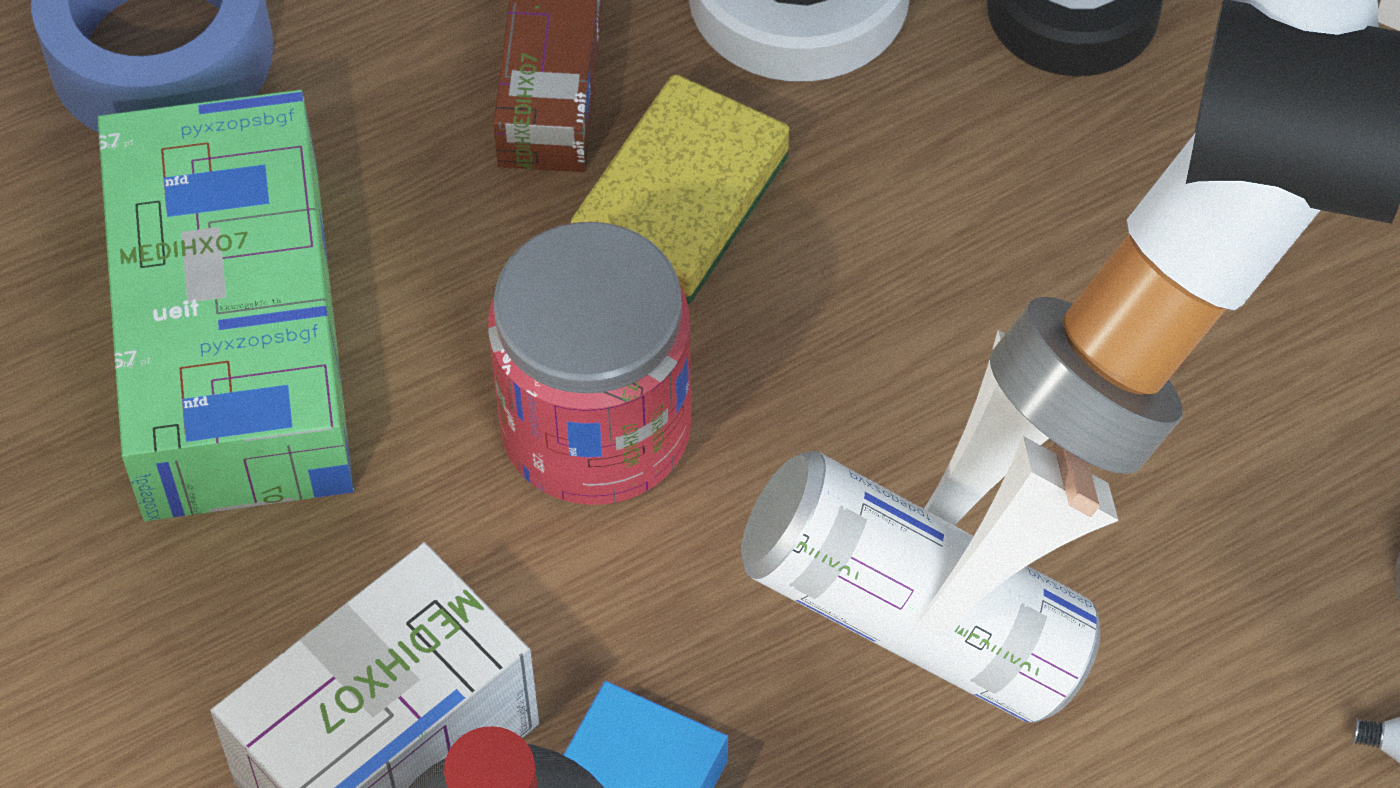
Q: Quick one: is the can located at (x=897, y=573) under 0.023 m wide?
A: no
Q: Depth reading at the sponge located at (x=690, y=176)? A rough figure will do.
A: ~1.5 m
